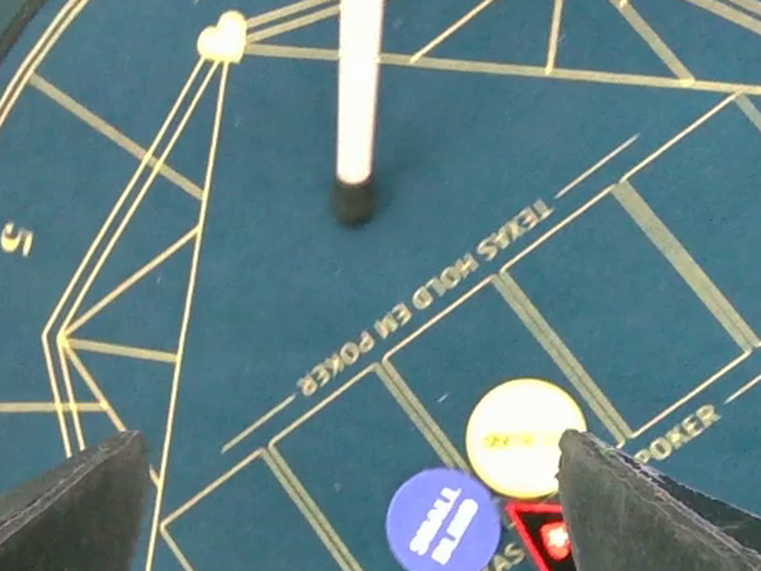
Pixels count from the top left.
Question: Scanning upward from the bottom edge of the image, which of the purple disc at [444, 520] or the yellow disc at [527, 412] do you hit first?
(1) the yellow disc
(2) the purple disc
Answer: (2)

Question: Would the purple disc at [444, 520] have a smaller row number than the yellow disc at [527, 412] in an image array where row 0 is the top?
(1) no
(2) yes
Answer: (1)

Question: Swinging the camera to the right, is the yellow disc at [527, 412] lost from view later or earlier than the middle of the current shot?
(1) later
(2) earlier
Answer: (1)

